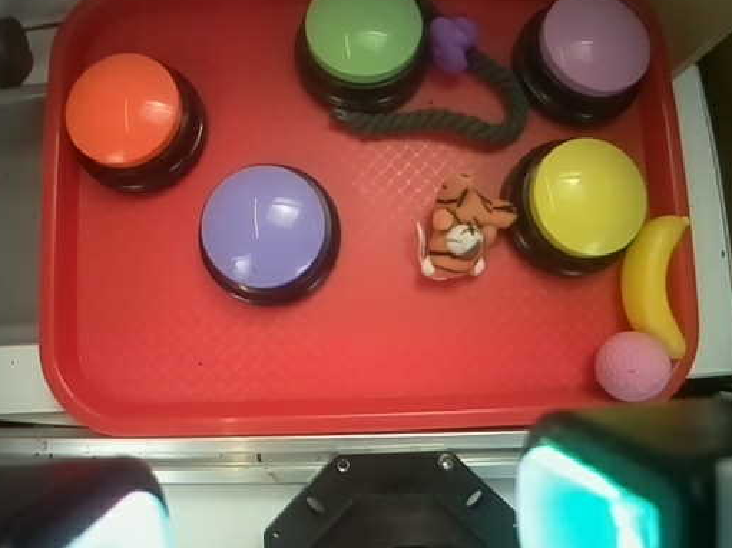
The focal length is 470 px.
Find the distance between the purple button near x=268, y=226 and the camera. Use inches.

It's 10.3 in away.

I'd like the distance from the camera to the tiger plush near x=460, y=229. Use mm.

I'd say 262 mm.

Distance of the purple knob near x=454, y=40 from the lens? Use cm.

That's 28.3 cm.

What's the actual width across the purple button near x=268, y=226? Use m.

Maybe 0.079 m.

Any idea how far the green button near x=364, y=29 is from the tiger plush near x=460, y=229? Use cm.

roughly 13.3 cm

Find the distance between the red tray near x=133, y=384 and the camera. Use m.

It's 0.284 m away.

